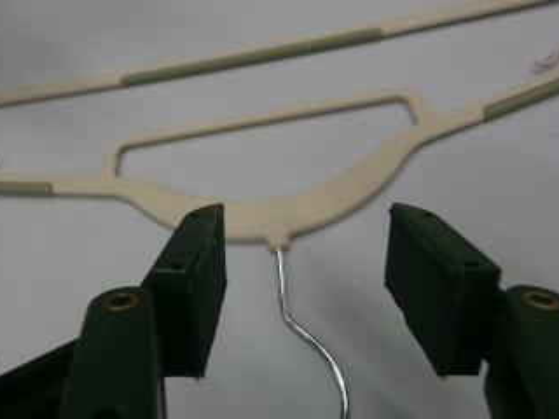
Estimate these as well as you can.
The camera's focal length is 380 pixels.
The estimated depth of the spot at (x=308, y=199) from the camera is 16 centimeters.
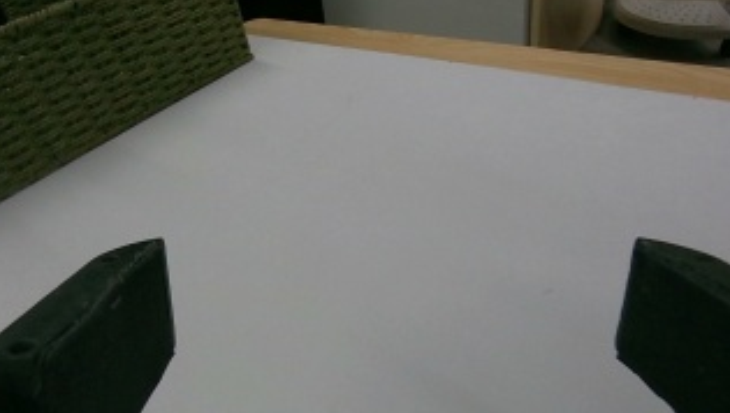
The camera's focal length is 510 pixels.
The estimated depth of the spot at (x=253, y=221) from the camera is 33 centimeters.
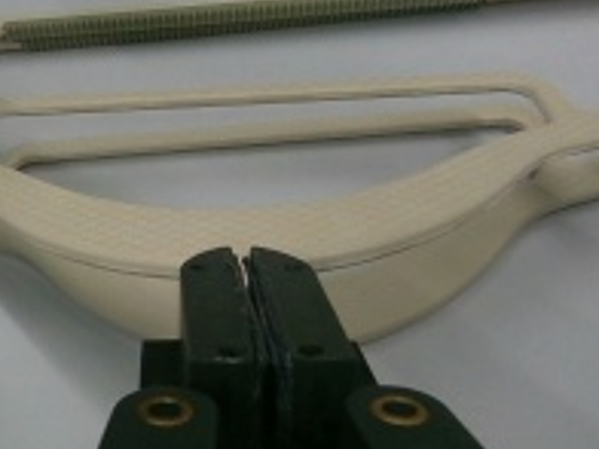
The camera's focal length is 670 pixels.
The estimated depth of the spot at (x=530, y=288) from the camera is 17 centimeters.
